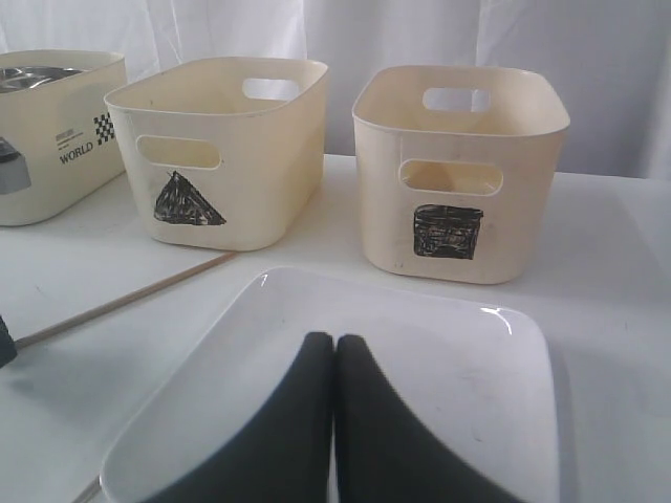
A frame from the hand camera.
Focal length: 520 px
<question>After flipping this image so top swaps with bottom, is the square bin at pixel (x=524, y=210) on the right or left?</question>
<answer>right</answer>
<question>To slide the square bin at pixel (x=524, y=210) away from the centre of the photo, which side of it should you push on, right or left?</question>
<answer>left</answer>
